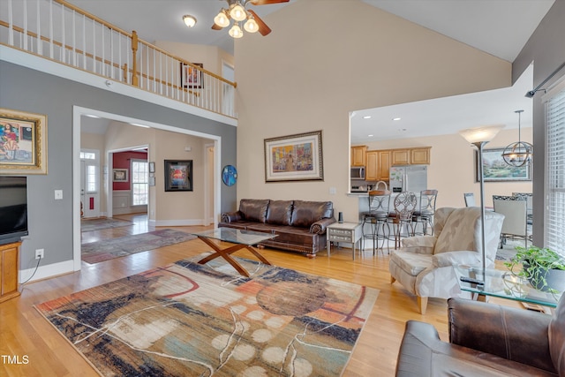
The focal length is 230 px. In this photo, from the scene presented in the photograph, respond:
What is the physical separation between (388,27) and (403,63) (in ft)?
2.29

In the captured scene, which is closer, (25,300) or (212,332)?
(212,332)

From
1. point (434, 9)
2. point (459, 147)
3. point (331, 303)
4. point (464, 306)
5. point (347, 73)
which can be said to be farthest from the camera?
point (459, 147)

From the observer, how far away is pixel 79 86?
135 inches

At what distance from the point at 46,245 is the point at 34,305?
1090 mm

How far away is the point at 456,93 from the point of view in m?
3.56

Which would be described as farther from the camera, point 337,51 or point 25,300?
point 337,51

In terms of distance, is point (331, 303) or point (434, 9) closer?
point (331, 303)

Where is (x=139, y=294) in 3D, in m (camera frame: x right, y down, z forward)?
(-1.63, 1.20, 2.63)

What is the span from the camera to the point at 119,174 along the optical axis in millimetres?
9438

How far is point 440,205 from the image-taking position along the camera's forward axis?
22.2 feet

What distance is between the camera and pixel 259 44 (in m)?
5.68

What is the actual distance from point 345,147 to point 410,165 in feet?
11.7

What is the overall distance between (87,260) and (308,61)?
552 cm

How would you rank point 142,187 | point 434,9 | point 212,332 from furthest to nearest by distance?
point 142,187
point 434,9
point 212,332

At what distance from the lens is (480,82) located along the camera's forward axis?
340 centimetres

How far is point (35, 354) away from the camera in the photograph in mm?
1727

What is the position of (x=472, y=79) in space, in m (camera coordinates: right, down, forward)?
(2.82, -1.62, 3.45)

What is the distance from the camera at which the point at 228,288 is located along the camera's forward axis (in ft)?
9.20

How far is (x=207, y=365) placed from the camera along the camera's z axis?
63.7 inches

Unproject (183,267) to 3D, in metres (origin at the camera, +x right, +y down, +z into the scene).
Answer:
(-1.49, 1.19, 3.48)

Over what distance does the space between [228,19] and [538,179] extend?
4129 mm

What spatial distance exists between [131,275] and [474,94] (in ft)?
18.7
